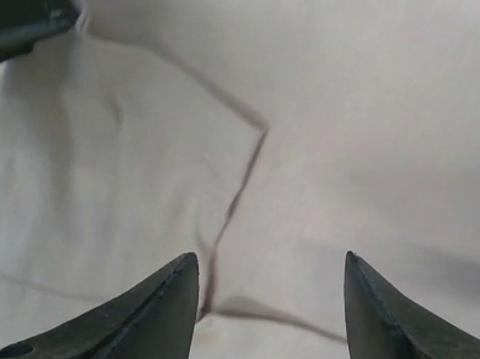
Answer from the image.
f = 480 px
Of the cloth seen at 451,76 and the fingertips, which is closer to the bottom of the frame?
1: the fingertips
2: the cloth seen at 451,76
1

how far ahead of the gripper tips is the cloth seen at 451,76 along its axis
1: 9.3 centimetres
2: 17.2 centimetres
1

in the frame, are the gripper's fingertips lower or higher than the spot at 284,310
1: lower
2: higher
2

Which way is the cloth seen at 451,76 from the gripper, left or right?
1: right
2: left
1

